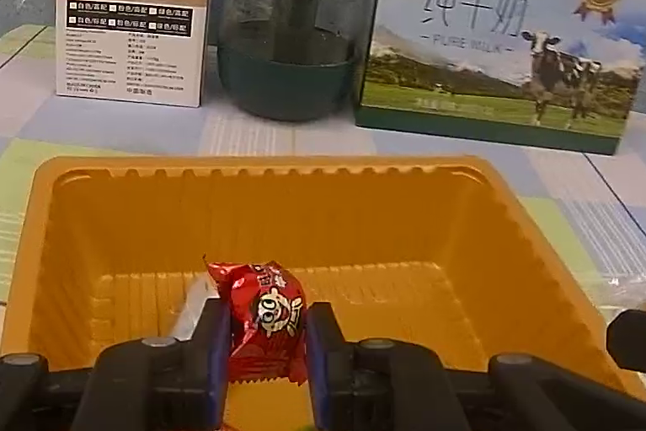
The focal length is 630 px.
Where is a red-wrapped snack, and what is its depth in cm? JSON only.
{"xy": [267, 299], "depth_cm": 15.0}
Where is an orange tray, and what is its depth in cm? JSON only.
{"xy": [425, 250], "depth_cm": 38.9}
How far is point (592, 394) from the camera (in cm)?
8.0
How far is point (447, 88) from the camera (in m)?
0.543
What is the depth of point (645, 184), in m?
0.529
